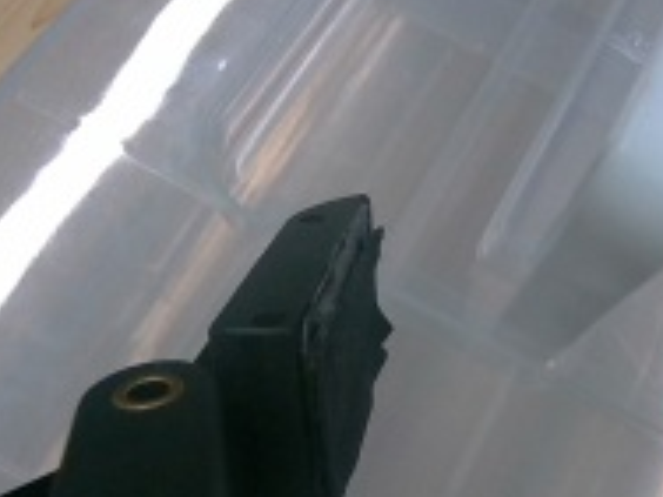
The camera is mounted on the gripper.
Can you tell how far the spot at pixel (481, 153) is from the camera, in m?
The depth is 0.321 metres.
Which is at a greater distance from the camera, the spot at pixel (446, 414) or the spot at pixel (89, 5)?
the spot at pixel (89, 5)
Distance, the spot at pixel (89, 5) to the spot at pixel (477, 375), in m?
Best guess: 0.228 metres.
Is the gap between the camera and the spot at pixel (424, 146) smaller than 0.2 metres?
nope
